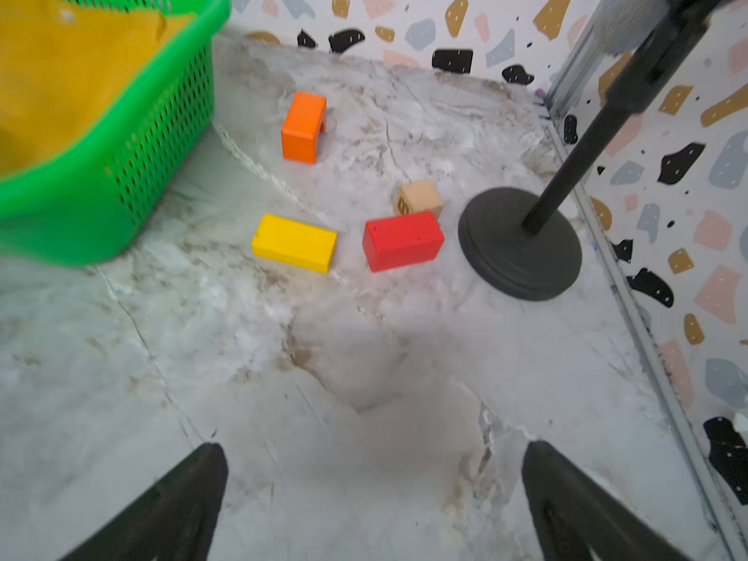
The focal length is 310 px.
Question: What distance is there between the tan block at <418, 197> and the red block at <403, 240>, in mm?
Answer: 46 millimetres.

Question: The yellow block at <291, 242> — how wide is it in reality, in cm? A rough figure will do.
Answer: 3 centimetres.

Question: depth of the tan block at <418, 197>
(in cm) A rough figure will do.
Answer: 26 centimetres.

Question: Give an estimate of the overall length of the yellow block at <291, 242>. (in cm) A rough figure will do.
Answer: 6 centimetres.

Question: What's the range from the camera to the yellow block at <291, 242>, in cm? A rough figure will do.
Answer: 24 centimetres.

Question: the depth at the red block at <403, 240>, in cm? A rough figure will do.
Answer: 24 centimetres.

